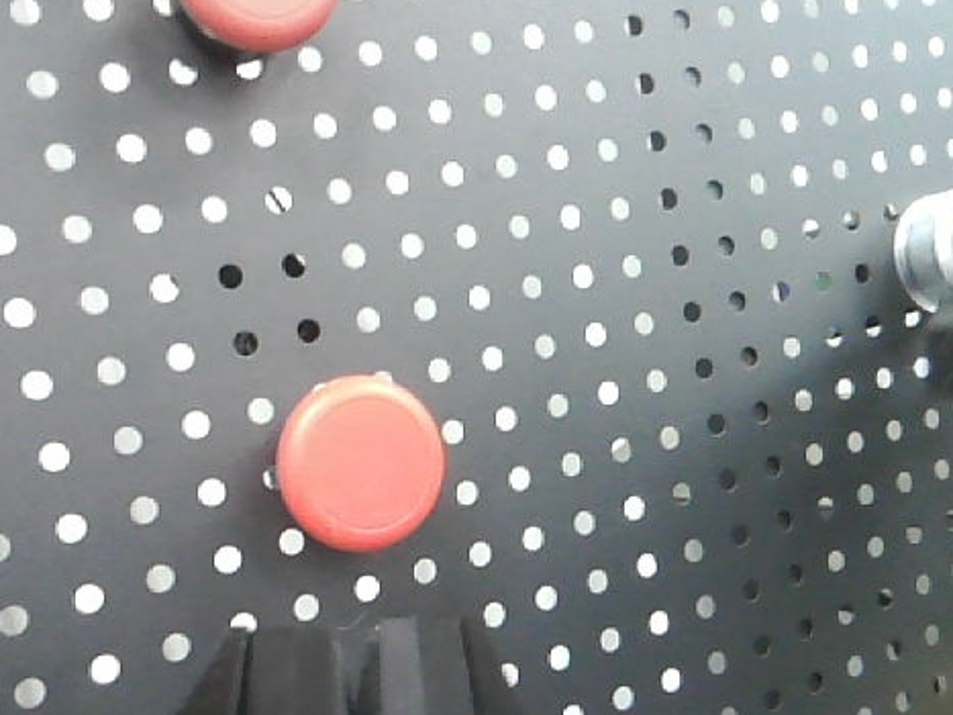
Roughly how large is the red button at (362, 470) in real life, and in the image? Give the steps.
Physical size ≈ 3.8 cm
Opposite edges: (336, 381), (385, 545)
Apparent size = √((385 − 336)² + (545 − 381)²) = 171 px
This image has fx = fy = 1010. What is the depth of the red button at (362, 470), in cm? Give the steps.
Distance = focal length × physical size ÷ apparent size = 1010 × 3.8 ÷ 171 = 22.4 cm
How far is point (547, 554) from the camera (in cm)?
25.7
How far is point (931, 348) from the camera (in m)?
0.30
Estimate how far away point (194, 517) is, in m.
0.23
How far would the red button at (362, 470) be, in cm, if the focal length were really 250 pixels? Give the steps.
Distance = focal length × physical size ÷ apparent size = 250 × 3.8 ÷ 171 = 5.6 cm
